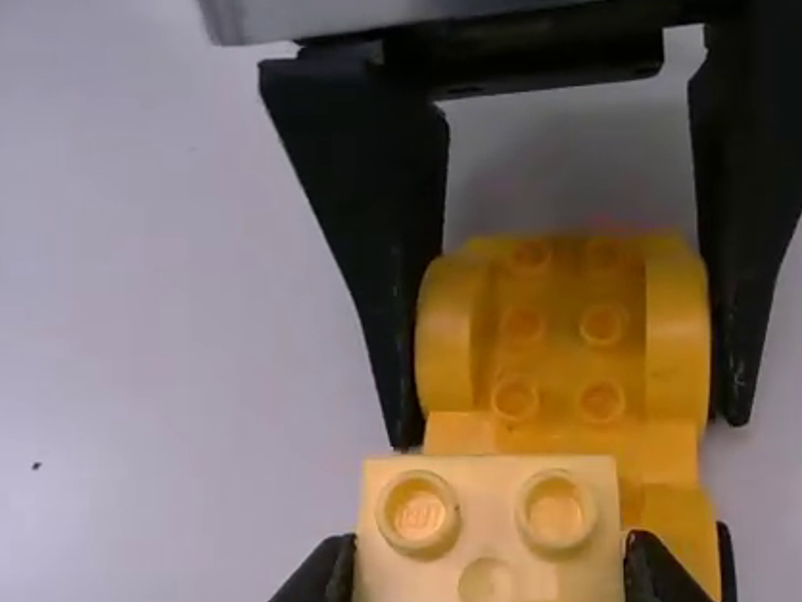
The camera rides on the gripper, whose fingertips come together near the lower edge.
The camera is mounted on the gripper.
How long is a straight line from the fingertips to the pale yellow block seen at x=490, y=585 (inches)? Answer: 0.3 inches
